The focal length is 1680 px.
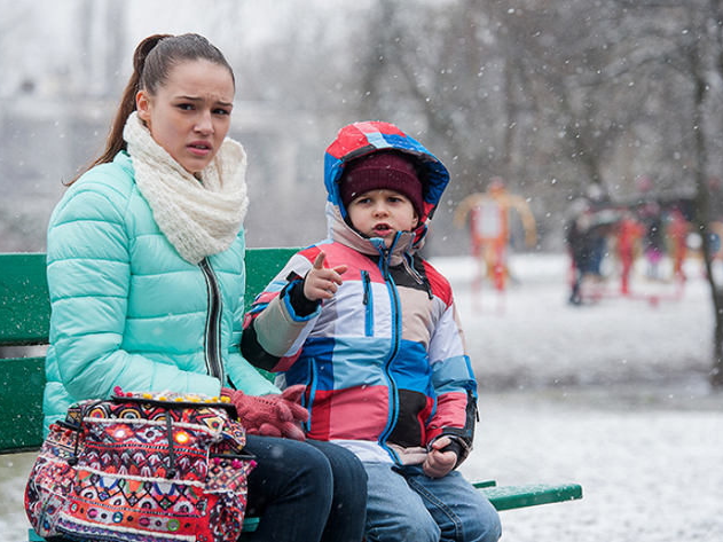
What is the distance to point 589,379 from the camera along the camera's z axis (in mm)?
16727

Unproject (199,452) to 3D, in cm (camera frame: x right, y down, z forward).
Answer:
(-34, 38, 351)

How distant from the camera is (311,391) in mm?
4605

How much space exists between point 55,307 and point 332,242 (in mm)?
1378

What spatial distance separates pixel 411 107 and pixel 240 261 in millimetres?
18290

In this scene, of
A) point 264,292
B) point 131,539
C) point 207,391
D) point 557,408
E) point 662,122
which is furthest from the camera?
point 662,122

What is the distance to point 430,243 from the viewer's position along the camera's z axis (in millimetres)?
36099

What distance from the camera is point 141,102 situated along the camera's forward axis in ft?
14.6

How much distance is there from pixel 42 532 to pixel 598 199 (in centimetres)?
1797

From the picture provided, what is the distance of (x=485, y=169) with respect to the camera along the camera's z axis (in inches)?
975

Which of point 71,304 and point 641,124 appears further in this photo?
point 641,124

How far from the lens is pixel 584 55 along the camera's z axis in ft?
58.9

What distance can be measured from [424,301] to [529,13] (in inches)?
575

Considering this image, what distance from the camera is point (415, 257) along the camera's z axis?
518 centimetres

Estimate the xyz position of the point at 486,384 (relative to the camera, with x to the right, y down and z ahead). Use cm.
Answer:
(118, 108, 1597)

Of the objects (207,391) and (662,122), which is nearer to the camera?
(207,391)

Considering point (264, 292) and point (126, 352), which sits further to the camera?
point (264, 292)

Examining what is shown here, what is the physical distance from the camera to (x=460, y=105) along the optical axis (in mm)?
24661

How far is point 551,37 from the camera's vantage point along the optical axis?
1874 centimetres

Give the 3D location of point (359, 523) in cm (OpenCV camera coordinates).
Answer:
(-1, 60, 397)

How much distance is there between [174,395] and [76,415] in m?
0.22

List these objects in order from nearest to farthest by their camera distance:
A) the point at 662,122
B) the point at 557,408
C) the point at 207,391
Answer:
the point at 207,391 → the point at 557,408 → the point at 662,122

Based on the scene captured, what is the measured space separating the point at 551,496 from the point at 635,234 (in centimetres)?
2441
